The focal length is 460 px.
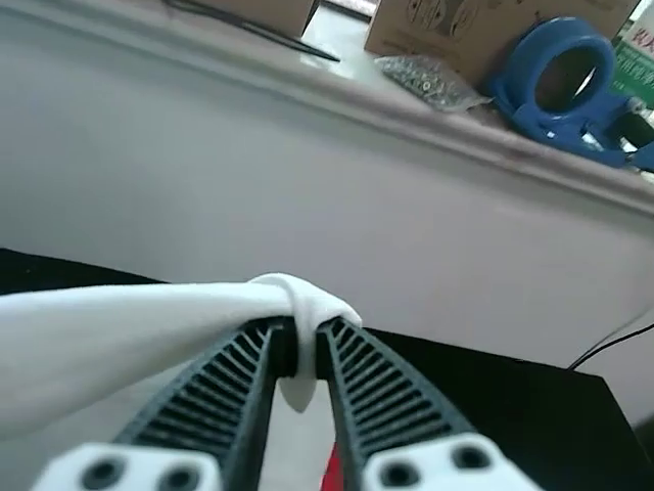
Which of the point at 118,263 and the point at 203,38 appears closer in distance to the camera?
the point at 203,38

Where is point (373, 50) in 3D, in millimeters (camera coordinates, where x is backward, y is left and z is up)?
(-342, -26, 144)

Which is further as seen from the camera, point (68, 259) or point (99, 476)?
point (68, 259)

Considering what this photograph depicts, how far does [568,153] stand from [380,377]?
1.081 ft

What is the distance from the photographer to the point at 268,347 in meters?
0.113

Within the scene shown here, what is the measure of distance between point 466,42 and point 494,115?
2.25 inches

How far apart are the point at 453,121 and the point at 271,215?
0.177 m

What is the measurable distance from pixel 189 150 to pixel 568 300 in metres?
0.400

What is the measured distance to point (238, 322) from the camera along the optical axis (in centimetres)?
12.4

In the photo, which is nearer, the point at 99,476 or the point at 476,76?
the point at 99,476

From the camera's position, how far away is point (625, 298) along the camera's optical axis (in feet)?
1.585

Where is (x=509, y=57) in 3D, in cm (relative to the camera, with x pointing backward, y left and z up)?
(-34.7, -12.8, 14.1)

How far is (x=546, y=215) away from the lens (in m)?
0.411

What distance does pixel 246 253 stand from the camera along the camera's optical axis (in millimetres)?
446

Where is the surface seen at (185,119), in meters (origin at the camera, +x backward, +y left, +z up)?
(-0.349, 0.115, 0.096)

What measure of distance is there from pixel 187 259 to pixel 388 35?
0.273m

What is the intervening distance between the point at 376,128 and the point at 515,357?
1.144ft

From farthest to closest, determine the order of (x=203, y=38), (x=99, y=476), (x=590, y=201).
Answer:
(x=590, y=201), (x=203, y=38), (x=99, y=476)

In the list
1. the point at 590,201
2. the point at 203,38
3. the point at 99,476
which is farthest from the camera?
the point at 590,201

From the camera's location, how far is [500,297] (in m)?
0.483

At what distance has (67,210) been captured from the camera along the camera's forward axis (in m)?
0.416

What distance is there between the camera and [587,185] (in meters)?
0.379

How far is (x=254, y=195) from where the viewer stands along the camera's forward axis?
40.0 cm
